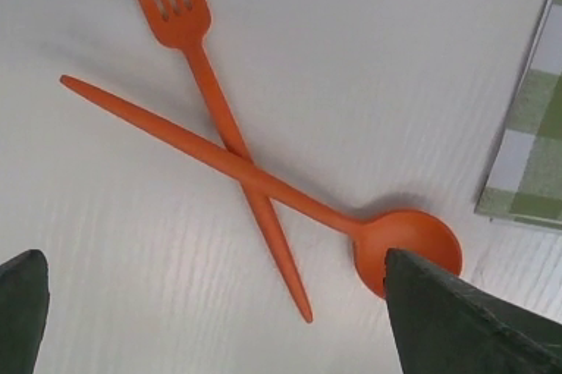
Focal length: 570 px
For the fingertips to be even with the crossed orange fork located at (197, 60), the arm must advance 9.6cm.
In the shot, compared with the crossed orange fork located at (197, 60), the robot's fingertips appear lower.
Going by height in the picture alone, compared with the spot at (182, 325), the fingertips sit higher.
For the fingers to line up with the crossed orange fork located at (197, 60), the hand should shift 0.7cm to the left.
